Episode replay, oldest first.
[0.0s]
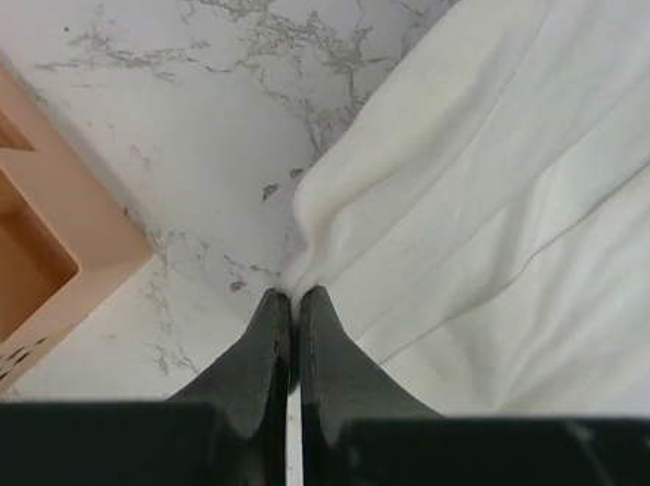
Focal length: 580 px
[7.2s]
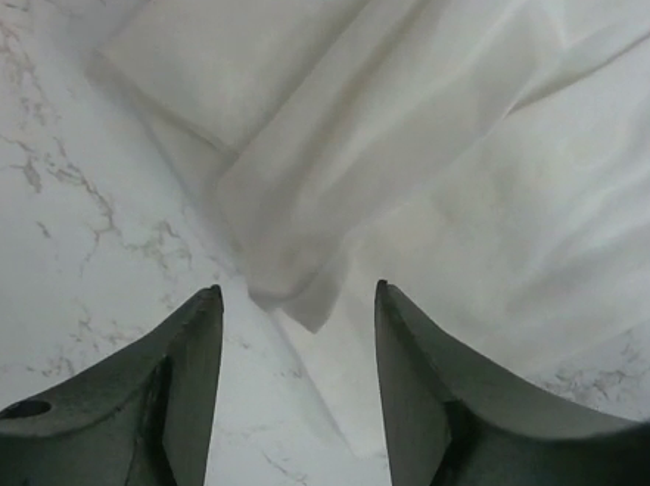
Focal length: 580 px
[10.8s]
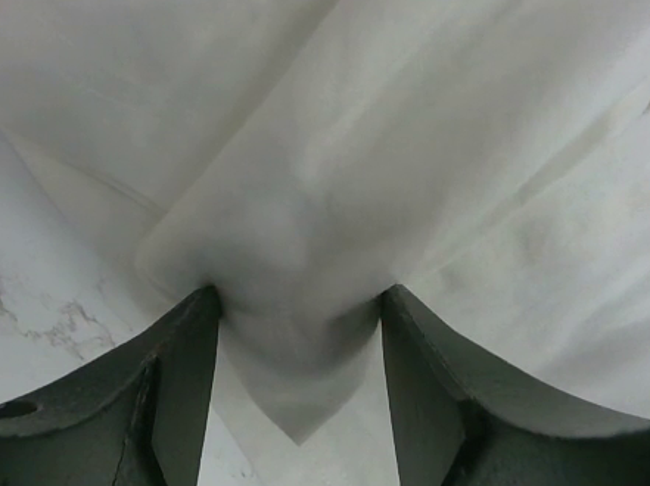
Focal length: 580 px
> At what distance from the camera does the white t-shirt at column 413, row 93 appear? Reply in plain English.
The white t-shirt at column 413, row 93 is at a depth of 5.3 inches.
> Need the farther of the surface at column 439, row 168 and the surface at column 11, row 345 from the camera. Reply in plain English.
Comparing how far the surface at column 439, row 168 and the surface at column 11, row 345 are from the camera, the farther is the surface at column 11, row 345.
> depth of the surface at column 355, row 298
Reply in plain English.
The surface at column 355, row 298 is at a depth of 6.0 inches.
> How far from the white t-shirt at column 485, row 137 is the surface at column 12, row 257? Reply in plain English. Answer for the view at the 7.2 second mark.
A string stretched from the surface at column 12, row 257 to the white t-shirt at column 485, row 137 would measure 7.3 inches.
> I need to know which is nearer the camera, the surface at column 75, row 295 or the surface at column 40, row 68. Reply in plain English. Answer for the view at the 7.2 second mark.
Of the surface at column 75, row 295 and the surface at column 40, row 68, the shallower in depth is the surface at column 40, row 68.
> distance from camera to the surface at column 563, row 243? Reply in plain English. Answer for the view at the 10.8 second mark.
Relative to the camera, the surface at column 563, row 243 sits at a depth of 5.9 inches.
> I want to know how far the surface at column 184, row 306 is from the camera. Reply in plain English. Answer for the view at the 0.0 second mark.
In camera coordinates, the surface at column 184, row 306 has a depth of 14.5 inches.
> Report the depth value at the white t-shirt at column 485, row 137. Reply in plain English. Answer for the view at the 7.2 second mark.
The white t-shirt at column 485, row 137 appears at a camera distance of 7.9 inches.
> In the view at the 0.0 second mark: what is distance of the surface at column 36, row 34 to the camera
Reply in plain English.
Measured from the camera, the surface at column 36, row 34 is 14.3 inches away.
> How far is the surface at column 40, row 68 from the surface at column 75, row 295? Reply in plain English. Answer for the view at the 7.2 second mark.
The direct distance between the surface at column 40, row 68 and the surface at column 75, row 295 works out to 3.4 inches.
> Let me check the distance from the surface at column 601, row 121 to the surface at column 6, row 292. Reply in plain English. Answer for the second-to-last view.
The distance from the surface at column 601, row 121 to the surface at column 6, row 292 is 9.2 inches.
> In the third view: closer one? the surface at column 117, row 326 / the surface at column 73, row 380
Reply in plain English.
Out of the surface at column 117, row 326 and the surface at column 73, row 380, closest to the camera is the surface at column 73, row 380.
